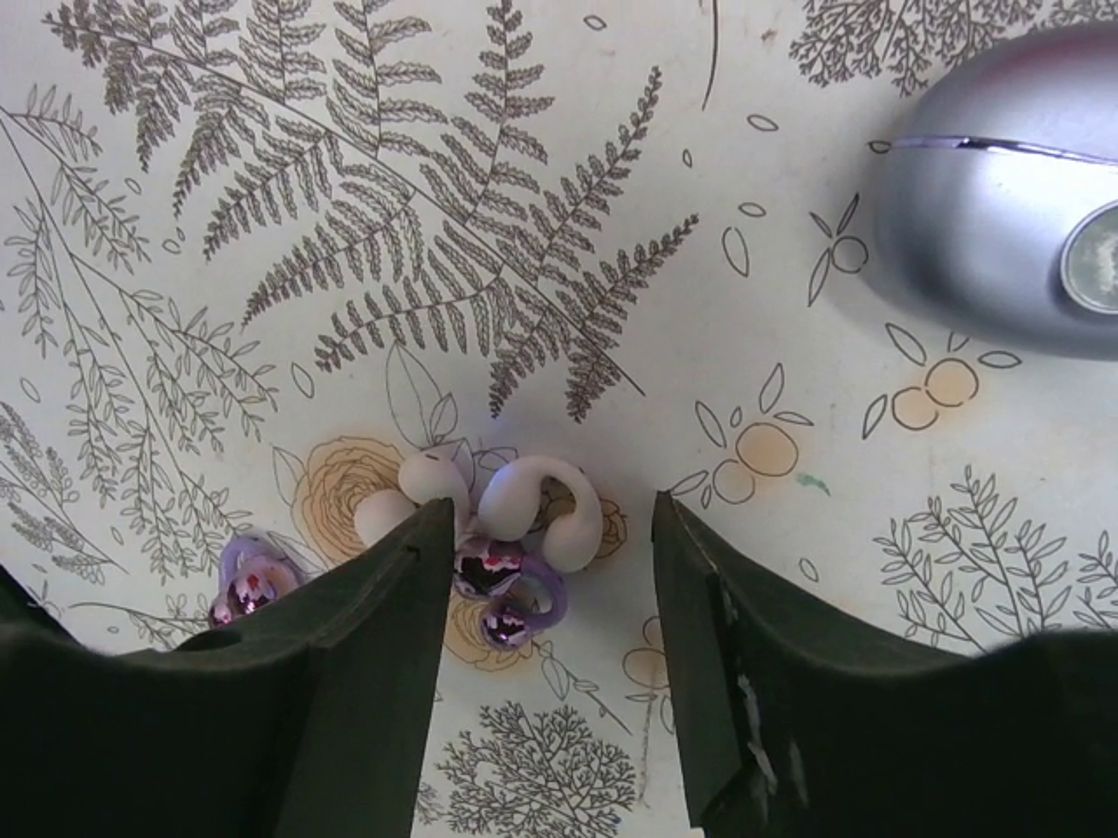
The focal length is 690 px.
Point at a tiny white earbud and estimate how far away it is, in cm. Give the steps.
Pixel: (386, 507)
Opposite edges: (356, 532), (402, 494)
Size in the image = √((402 − 356)² + (532 − 494)²) = 60 px
Real size ≈ 1.3 cm
Depth = focal length × real size ÷ size in the image = 690 × 1.3 ÷ 60 = 14.9 cm
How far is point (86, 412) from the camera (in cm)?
18.9
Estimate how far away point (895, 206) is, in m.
0.108
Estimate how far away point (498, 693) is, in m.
0.178
